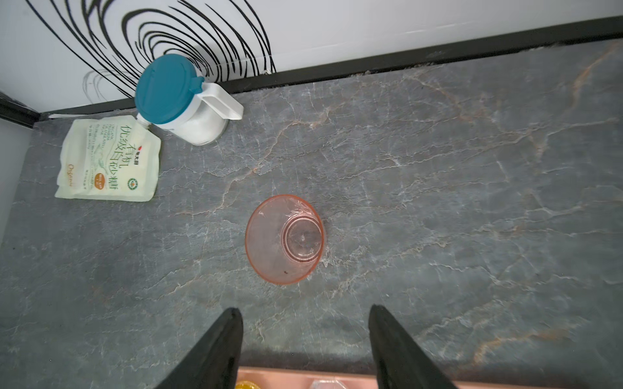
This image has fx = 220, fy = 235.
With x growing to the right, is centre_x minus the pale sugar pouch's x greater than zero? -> Yes
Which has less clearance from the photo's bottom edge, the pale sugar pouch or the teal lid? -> The pale sugar pouch
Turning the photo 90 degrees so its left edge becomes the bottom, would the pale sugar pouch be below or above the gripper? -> Below
